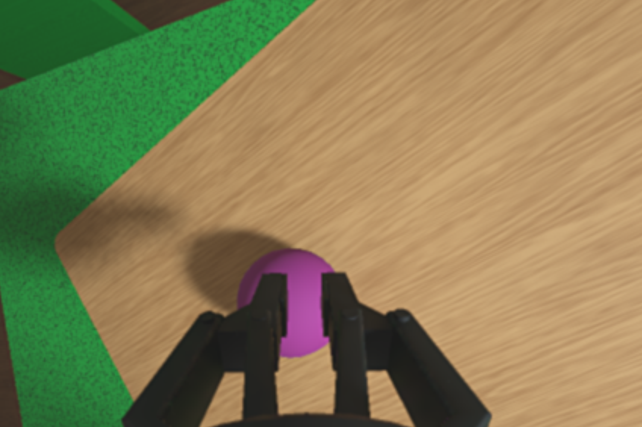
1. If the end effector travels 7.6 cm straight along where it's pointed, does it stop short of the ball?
no
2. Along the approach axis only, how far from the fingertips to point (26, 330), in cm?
Something like 17.4 cm.
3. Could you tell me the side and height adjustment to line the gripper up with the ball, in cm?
About 0.3 cm to the left and 3.6 cm down.
